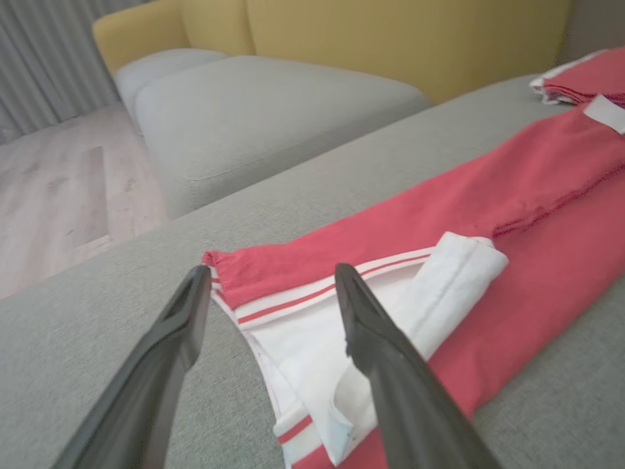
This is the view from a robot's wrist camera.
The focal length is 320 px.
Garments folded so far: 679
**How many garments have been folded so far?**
So far, 679 garments have been folded.

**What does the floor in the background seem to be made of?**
It seems to be made of wood or a wood-look laminate.

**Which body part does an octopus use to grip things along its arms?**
Its suckers

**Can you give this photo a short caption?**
Gripper reaching over clothing on a sofa

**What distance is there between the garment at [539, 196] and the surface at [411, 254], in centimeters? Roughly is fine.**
Roughly 11 centimetres.

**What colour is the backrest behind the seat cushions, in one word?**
Yellow

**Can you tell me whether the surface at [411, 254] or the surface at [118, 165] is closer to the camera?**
The nearer one is the surface at [411, 254].

